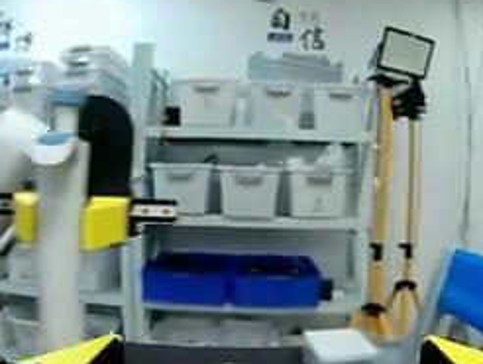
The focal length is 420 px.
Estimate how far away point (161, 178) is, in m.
1.85
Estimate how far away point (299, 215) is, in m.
1.94
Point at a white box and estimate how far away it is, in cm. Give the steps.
Pixel: (252, 187)
Endpoints: (222, 191), (276, 193)
Size in pixels = √((276 - 222)² + (193 - 191)²) = 54 px
Physical size ≈ 24.9 cm
Distance from the camera = focal length · physical size / size in pixels = 420 · 24.9 / 54 = 193.7 cm
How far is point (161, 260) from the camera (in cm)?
221.3
